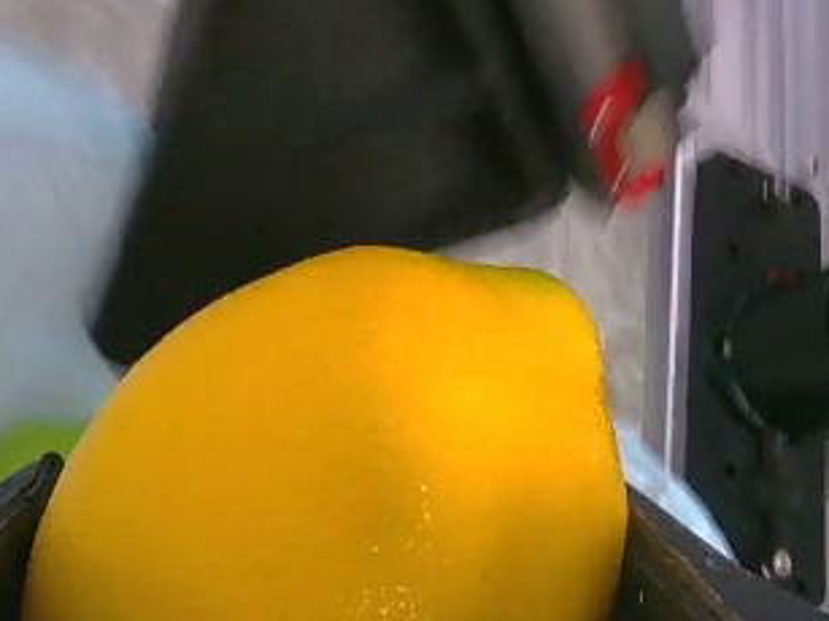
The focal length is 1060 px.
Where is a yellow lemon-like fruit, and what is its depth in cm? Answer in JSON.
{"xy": [328, 565], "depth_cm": 10.1}
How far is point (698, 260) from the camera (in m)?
0.452
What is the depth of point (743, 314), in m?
0.437
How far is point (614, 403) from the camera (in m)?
0.424
